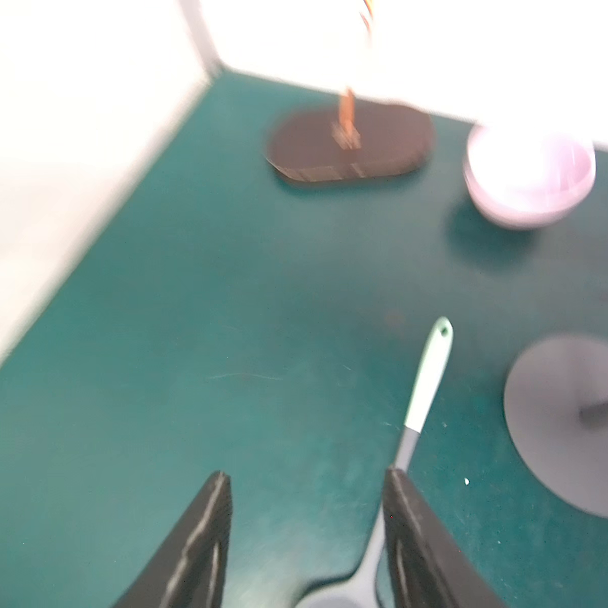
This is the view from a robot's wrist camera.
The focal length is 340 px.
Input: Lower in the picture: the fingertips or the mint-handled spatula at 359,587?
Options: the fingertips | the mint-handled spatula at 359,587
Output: the mint-handled spatula at 359,587
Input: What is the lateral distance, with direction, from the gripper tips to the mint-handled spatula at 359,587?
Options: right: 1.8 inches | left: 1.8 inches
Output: right: 1.8 inches
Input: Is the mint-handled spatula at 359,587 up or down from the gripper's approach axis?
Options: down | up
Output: down
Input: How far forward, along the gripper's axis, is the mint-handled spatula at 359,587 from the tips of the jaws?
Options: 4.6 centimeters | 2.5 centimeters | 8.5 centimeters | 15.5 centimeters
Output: 8.5 centimeters
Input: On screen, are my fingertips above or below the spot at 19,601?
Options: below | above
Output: above
